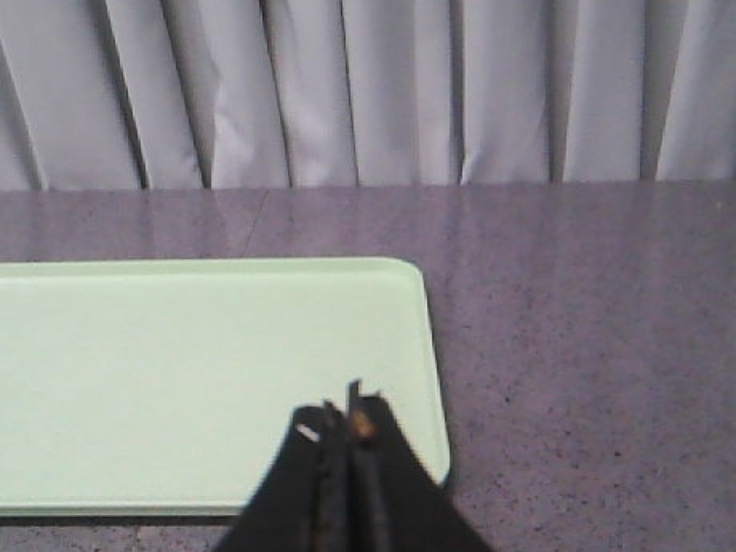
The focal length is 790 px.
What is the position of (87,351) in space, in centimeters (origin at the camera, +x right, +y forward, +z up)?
(-18.2, 50.6, -4.9)

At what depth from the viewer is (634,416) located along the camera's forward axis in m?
0.45

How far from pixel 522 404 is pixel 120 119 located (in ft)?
1.64

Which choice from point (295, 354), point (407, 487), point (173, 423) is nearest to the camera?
point (407, 487)

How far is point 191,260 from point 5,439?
0.21 metres

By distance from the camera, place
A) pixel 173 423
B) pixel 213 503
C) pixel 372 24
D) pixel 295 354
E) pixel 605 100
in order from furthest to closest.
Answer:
pixel 605 100 → pixel 372 24 → pixel 295 354 → pixel 173 423 → pixel 213 503

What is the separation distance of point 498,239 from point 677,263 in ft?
0.45

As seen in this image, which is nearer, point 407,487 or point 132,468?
point 407,487

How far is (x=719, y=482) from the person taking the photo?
1.311 feet

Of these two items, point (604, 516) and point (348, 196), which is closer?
point (604, 516)

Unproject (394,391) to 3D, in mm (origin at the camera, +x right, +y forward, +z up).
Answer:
(15, 466, -67)

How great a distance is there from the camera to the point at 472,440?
1.410 ft

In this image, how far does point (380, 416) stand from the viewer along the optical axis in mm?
108

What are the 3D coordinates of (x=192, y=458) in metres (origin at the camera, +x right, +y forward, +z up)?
(-0.092, 0.414, -0.095)

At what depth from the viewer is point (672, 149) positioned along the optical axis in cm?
76.9

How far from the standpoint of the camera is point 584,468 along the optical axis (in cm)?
40.9

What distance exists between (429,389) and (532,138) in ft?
1.25

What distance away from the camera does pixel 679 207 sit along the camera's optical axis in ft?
2.37

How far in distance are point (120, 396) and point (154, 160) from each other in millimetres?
367

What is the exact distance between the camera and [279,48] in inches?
28.81

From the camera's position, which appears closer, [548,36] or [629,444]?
[629,444]

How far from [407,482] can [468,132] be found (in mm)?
697

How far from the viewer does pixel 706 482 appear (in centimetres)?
40.0
